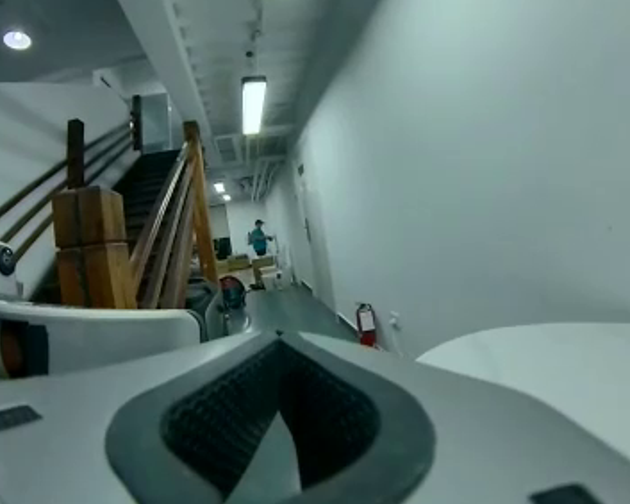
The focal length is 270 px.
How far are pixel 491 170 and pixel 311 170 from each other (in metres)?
2.194

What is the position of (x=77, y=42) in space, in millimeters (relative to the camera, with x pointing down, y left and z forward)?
(-3473, 4138, 2755)

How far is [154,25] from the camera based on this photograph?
107.4 centimetres

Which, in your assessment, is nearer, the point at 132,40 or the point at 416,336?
the point at 416,336

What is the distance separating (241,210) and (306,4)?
4168mm

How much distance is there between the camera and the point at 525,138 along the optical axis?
649 millimetres

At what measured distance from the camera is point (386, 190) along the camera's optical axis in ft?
4.984

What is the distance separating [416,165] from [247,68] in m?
1.835

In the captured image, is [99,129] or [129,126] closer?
[99,129]

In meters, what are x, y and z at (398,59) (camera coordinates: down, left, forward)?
(-0.903, -0.424, 1.070)

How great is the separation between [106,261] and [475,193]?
1200 mm

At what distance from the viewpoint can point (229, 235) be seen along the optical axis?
5.185m

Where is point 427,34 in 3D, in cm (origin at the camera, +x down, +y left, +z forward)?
(-86.2, -48.5, 84.7)

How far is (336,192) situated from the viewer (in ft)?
7.429

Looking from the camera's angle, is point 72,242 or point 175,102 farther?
point 175,102

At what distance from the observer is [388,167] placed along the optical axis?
144.0 centimetres

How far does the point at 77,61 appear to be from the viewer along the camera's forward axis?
3.194 meters

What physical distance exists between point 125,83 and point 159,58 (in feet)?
16.400

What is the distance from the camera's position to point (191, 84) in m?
1.838

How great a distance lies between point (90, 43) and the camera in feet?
9.541

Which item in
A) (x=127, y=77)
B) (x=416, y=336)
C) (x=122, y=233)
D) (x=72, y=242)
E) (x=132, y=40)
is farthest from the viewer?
(x=127, y=77)

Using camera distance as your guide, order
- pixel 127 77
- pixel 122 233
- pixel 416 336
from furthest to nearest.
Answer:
pixel 127 77
pixel 416 336
pixel 122 233

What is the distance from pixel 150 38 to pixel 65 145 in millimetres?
1862
